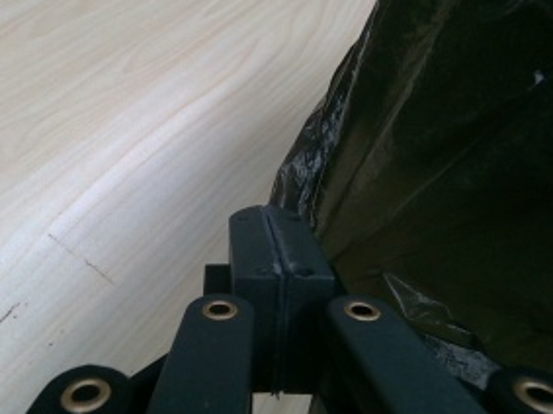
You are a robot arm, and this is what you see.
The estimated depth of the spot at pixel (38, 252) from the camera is 0.21 meters.
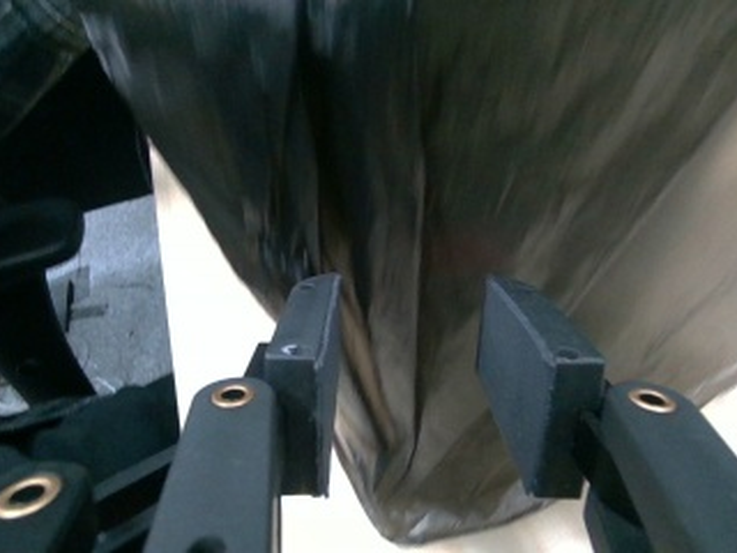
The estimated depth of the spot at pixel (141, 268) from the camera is 1.45 meters.
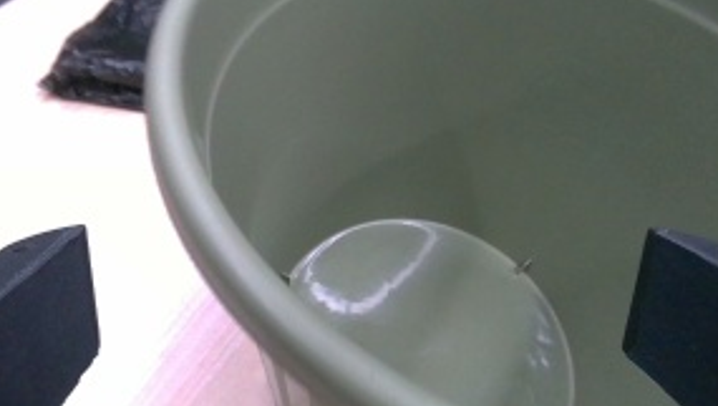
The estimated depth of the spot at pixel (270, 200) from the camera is 0.22 meters.
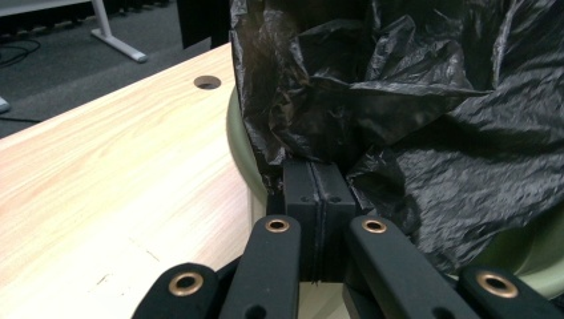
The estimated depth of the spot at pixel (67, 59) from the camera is 1.68 meters.
